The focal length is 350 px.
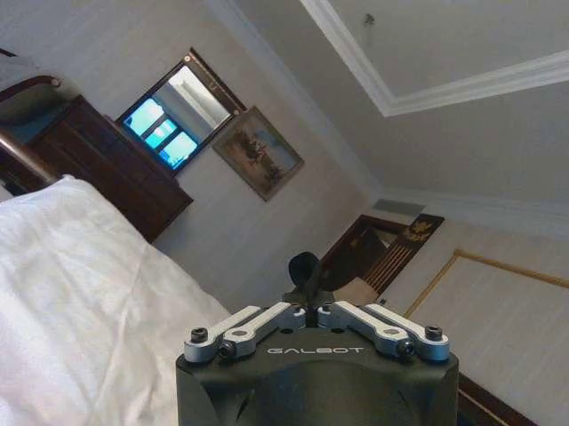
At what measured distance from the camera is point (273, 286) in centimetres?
389.4

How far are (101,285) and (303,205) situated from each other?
3.24 meters

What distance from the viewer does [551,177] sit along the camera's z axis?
2231 millimetres

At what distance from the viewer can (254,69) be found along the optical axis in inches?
137.14

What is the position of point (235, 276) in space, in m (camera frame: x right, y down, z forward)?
(-0.541, 0.624, 3.724)

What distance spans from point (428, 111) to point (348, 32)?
2.806ft

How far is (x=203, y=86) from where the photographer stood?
3308 millimetres

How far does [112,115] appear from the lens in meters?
3.10

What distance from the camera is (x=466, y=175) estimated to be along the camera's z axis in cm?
283.5

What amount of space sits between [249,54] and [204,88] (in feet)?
1.91

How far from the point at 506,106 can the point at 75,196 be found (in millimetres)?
2264

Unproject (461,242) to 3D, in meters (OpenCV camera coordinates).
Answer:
(1.384, 0.198, 2.754)

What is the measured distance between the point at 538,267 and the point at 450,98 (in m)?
1.23

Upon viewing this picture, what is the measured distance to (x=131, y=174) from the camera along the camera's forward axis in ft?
9.11

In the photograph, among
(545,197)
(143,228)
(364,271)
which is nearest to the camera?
(545,197)

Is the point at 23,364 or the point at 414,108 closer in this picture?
the point at 23,364

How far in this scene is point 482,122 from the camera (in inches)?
89.60

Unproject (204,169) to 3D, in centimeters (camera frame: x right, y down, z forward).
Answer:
(-80.1, -48.0, 345.6)

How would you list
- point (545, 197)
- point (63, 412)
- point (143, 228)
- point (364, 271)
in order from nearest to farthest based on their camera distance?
point (63, 412) → point (545, 197) → point (143, 228) → point (364, 271)

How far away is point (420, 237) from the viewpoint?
3103 mm

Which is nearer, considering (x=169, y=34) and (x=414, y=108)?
(x=414, y=108)

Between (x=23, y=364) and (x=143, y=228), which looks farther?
(x=143, y=228)

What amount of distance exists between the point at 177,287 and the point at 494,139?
2228 mm
